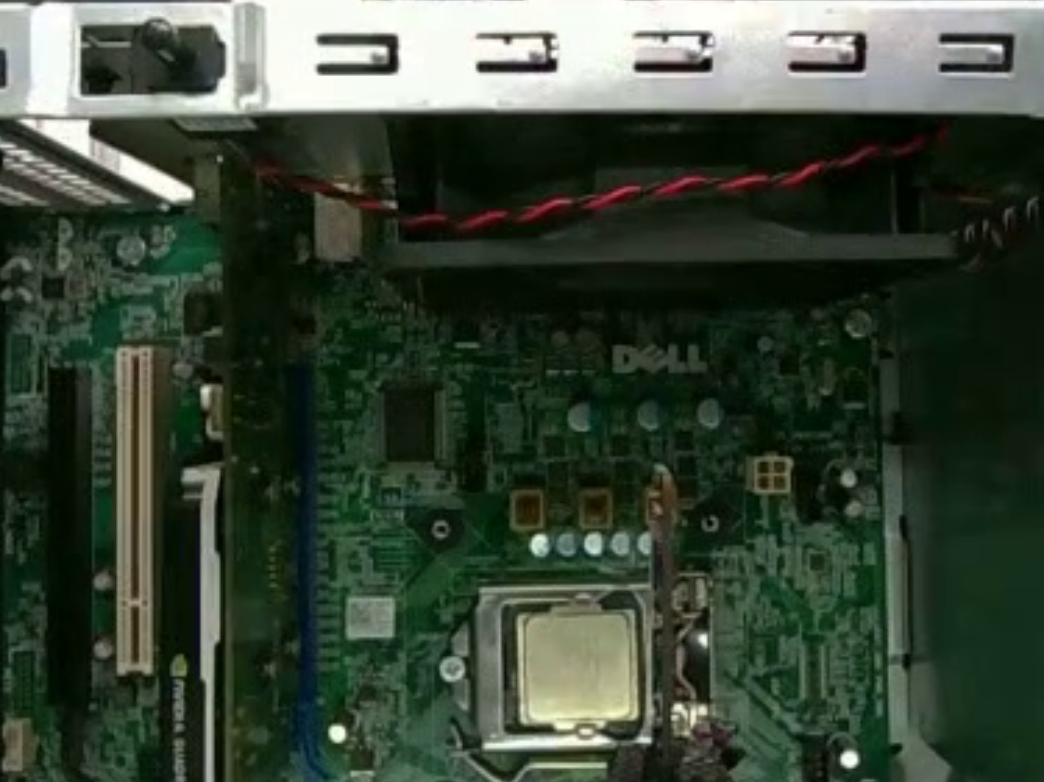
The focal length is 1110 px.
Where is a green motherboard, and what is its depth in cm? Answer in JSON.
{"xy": [407, 655], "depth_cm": 30.5}
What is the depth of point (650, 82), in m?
0.155
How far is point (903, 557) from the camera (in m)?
0.319
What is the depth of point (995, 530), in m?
0.257
